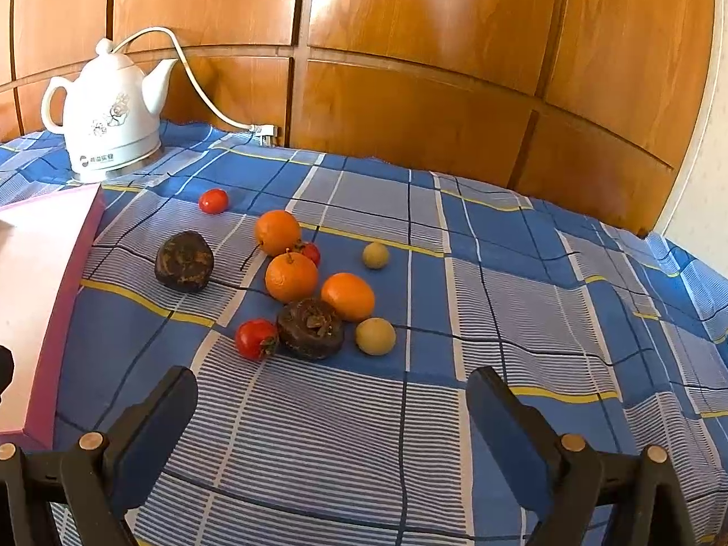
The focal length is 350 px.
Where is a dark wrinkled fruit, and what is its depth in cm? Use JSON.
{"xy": [183, 267], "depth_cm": 24.4}
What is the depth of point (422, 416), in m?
0.20
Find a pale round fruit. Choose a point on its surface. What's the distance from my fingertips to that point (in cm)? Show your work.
Where the fingertips would meet: pixel (333, 362), depth ≈ 12.9 cm
Pale round fruit: pixel (373, 335), depth ≈ 22.7 cm
Ahead = object depth - fingertip depth = 22.7 - 12.9 = 9.8 cm
Right of the fingertips ≈ 2.8 cm
Down from the fingertips ≈ 0.9 cm
Distance = √(ahead² + right² + down²) = √(9.8² + 2.8² + 0.9²) = 10.2 cm
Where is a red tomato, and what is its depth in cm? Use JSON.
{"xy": [258, 335], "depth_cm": 20.8}
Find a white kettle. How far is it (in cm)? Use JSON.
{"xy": [111, 107], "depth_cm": 34.6}
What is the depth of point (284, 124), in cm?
53.2
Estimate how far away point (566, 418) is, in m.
0.19
